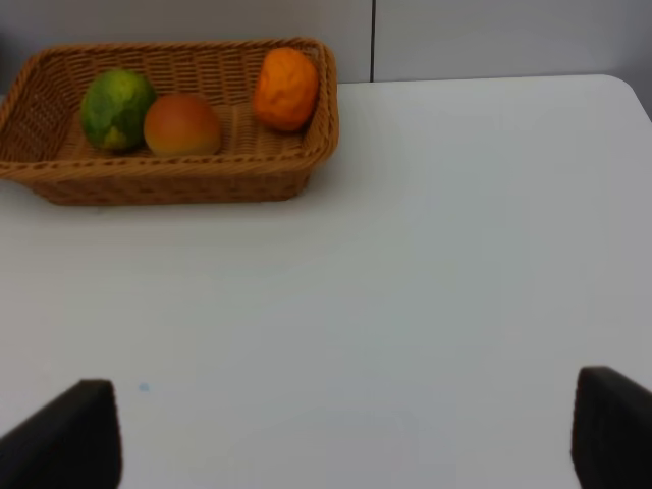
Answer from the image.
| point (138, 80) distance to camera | 0.556 meters |
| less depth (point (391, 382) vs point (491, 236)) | Point (391, 382) |
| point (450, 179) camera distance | 0.559 meters |
